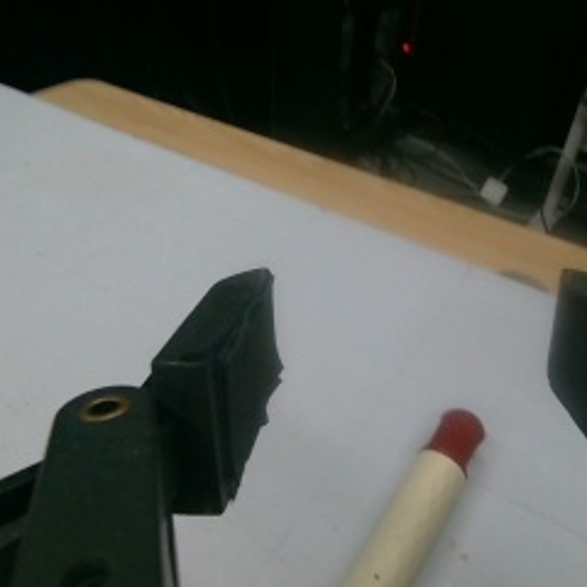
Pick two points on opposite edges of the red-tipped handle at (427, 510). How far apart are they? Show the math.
Real span ≈ 2.2 cm
Opposite edges: (397, 493), (446, 521)
Span in the image = √((446 - 397)² + (521 - 493)²) = 56 px
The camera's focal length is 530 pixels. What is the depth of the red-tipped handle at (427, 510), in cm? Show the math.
Depth = focal length · real span / span in the image = 530 · 2.2 / 56 = 20.8 cm
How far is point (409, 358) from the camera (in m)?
0.30
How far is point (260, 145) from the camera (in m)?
0.51
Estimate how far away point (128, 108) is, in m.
0.55
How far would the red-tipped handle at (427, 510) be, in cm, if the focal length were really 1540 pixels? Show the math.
Depth = focal length · real span / span in the image = 1540 · 2.2 / 56 = 60.5 cm
